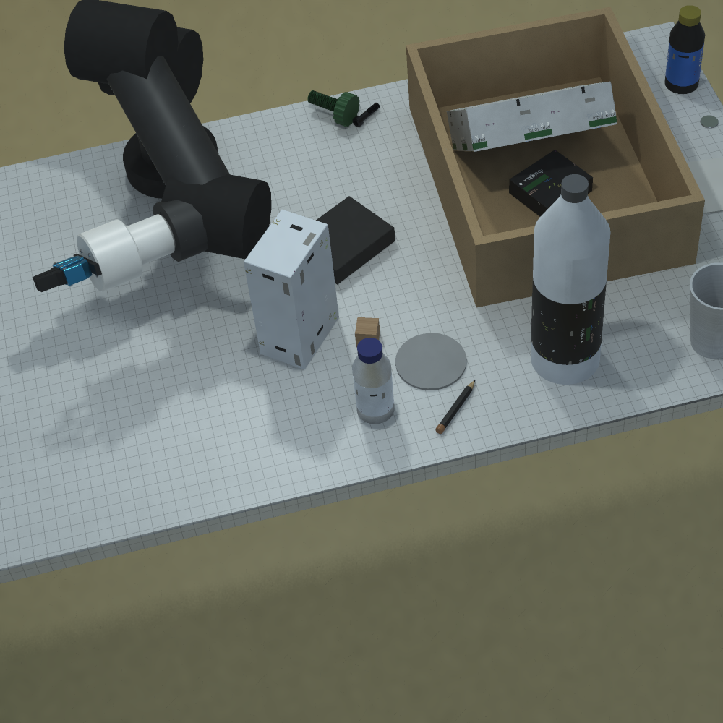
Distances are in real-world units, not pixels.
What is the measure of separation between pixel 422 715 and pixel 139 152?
40.31 inches

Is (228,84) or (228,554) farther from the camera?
(228,84)

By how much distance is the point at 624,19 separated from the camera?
3618 millimetres

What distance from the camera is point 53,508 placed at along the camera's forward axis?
1.91 metres

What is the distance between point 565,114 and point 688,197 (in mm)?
210

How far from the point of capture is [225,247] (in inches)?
77.62

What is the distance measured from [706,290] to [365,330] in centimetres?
43.2

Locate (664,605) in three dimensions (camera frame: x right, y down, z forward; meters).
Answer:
(0.513, 0.414, 2.660)

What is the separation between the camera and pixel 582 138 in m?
2.24

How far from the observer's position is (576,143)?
223.8cm

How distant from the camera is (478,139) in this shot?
2.08m

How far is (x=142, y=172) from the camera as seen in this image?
2214 mm

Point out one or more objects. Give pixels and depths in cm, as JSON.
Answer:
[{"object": "box", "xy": [355, 236], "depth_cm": 211.8}, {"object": "bolt", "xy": [365, 115], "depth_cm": 229.2}]

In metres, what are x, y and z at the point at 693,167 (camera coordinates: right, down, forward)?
(0.465, -0.272, 2.194)

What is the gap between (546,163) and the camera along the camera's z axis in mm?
2176

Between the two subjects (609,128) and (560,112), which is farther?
(609,128)

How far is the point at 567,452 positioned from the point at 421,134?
2.790 ft

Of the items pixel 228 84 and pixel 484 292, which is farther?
pixel 228 84
